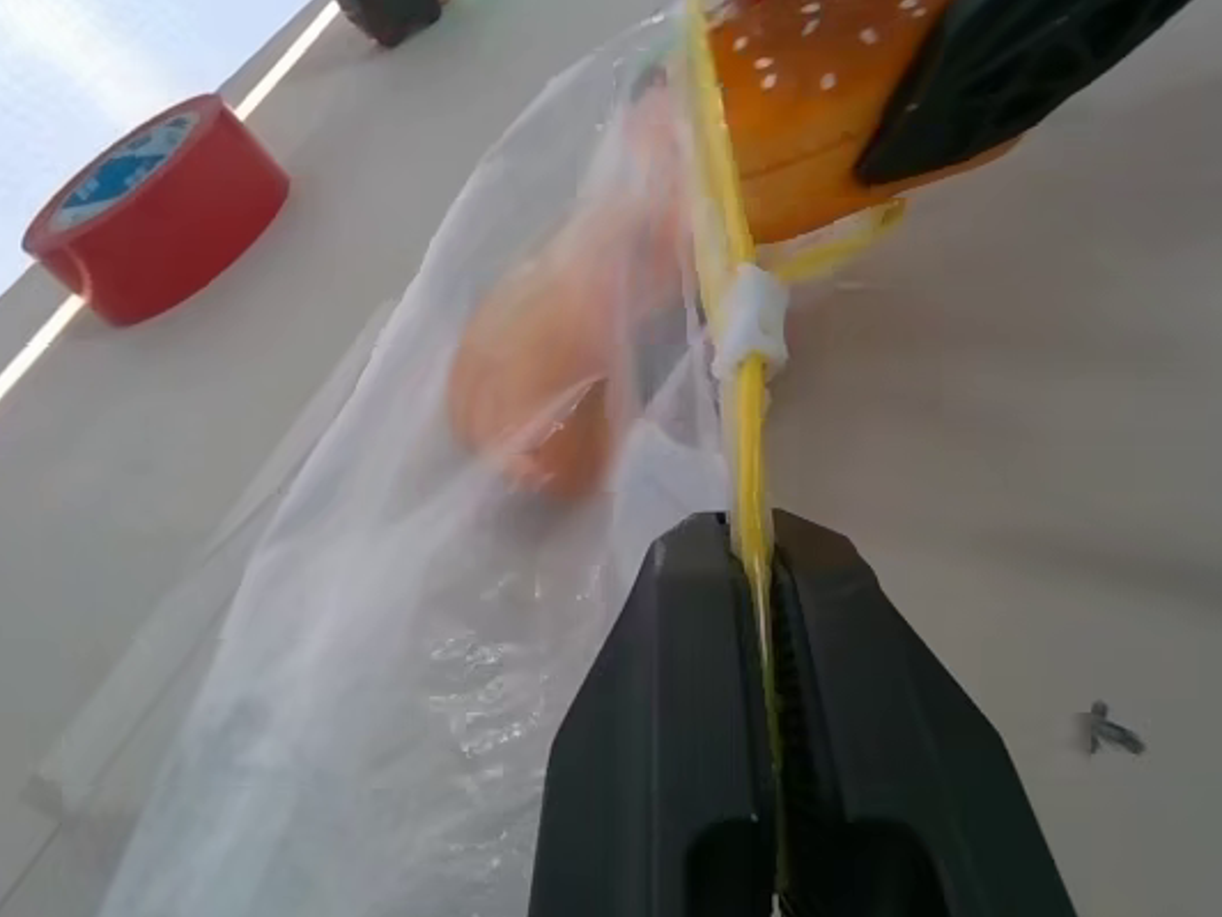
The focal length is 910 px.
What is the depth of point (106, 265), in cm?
37.8
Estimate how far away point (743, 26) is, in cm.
14.4
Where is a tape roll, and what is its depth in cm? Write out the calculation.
Location: (178, 196)
Edges: (74, 290), (249, 134)
Apparent span = √((249 - 74)² + (290 - 134)²) = 234 px
Real span ≈ 10.2 cm
Distance from the camera = focal length × real span / apparent span = 910 × 10.2 / 234 = 39.7 cm
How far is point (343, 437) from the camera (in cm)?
24.4
